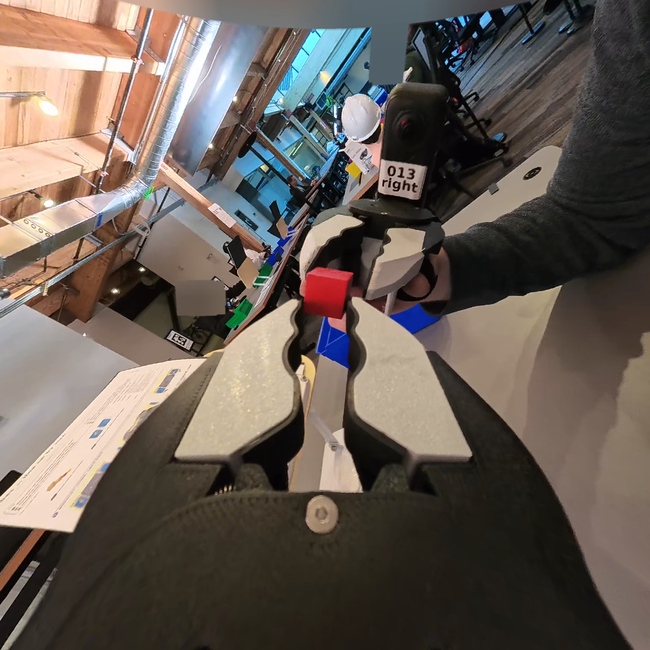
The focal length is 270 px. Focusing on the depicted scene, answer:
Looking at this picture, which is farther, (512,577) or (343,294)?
(343,294)

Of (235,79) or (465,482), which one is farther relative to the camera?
(235,79)

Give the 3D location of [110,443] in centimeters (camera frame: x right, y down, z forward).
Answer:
(-33.3, 18.3, 42.3)

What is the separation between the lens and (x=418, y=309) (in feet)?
1.773

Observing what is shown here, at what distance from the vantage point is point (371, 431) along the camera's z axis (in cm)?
6.7

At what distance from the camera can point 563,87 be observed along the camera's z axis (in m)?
2.057

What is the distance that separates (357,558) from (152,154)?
4.793 metres

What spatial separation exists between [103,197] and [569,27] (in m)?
5.258

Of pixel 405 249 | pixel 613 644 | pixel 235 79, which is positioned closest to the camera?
pixel 613 644

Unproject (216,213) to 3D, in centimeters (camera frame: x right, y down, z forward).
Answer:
(-176.7, -181.7, 445.5)

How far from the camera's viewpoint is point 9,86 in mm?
2404

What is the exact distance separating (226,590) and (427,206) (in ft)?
9.627

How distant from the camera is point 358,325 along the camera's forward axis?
106mm

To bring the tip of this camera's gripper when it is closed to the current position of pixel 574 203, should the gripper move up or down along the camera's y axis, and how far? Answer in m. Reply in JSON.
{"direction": "up", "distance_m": 0.127}

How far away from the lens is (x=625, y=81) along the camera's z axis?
227 mm

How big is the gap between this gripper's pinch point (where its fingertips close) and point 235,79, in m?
4.722

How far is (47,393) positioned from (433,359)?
494.5cm

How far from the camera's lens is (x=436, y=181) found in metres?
2.532

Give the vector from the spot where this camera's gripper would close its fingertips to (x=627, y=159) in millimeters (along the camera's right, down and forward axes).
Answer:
(286, -146, 115)

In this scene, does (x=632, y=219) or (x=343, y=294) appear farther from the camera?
(x=632, y=219)

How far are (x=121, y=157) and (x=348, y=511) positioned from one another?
5.222 meters

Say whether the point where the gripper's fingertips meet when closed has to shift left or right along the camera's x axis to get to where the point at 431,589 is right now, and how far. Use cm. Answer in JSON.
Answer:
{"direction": "right", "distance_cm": 1.6}

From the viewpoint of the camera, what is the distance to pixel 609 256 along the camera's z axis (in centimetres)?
33.0

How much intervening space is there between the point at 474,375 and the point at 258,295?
2745 mm

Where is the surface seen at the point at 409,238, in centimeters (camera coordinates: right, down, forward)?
(5.8, -6.0, 18.7)

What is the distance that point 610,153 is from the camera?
26.2cm

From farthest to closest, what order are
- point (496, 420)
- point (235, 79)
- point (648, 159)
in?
point (235, 79)
point (648, 159)
point (496, 420)
